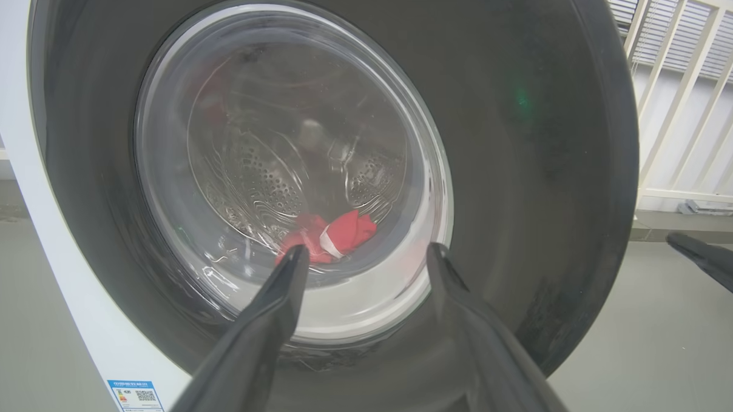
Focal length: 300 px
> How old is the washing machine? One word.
Unknown
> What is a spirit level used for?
A spirit level is used to check whether a surface is perfectly horizontal or vertical.
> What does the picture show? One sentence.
The picture shows a gripper in front of a front-loading washing machine with a red and white cloth item inside.
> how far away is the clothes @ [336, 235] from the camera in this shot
43.0 centimeters.
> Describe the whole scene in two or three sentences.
A white front-loading washing machine with a dark round door fills most of the view, with a red and white cloth item visible through the glass. Dark gripper fingers reach in from the bottom edge. A grey floor and a white railing can be seen around the machine.
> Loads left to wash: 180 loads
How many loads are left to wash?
There are 180 loads left to wash.
